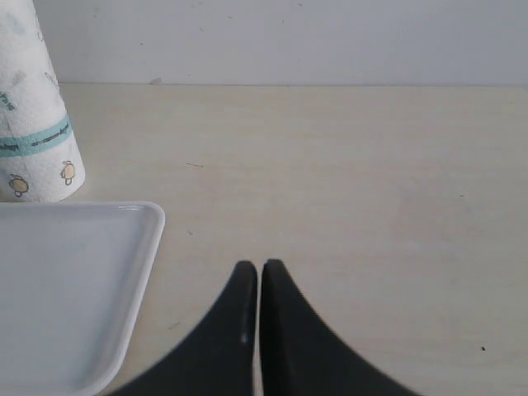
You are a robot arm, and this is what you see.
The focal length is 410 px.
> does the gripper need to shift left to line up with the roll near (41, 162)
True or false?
true
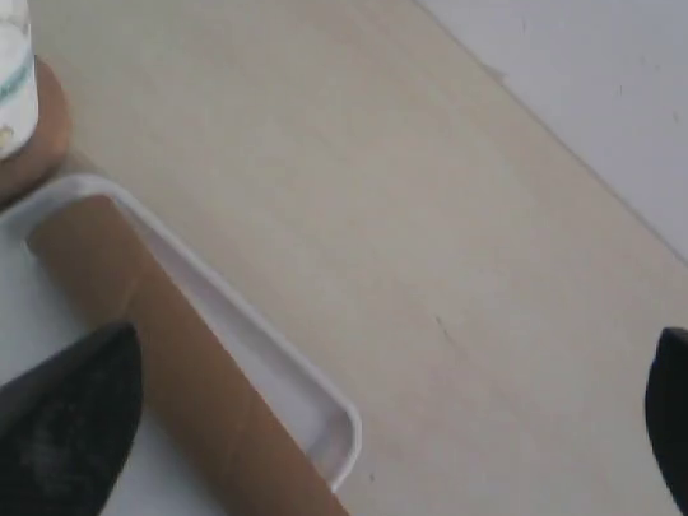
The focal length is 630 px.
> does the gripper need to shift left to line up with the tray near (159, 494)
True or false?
true
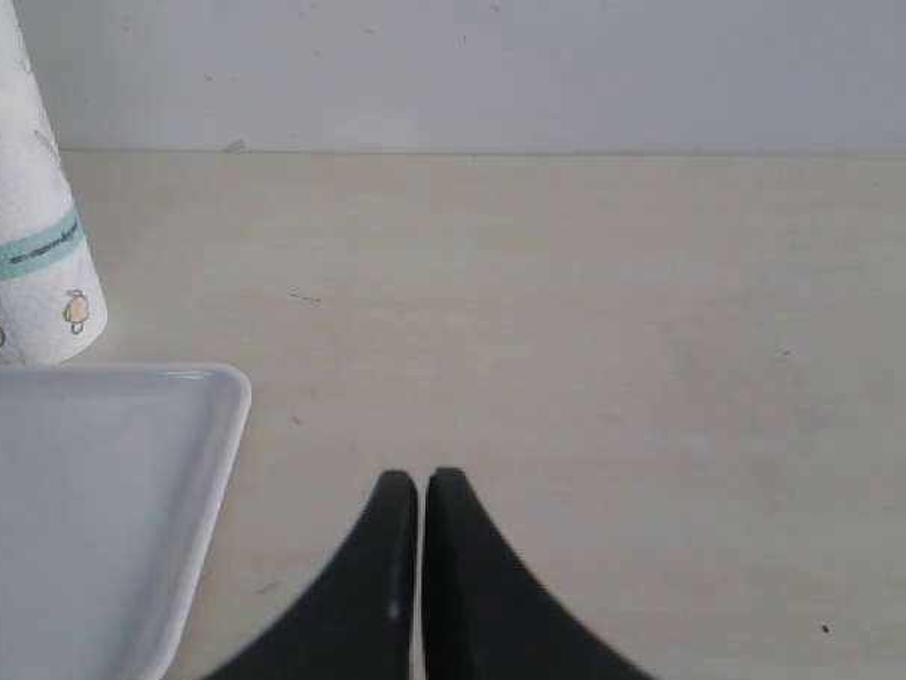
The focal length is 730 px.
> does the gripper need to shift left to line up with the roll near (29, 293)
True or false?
true
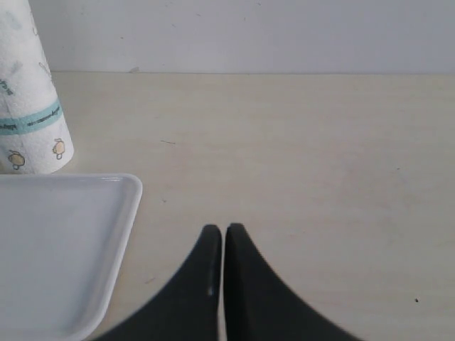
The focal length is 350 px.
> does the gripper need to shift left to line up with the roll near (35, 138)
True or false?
true
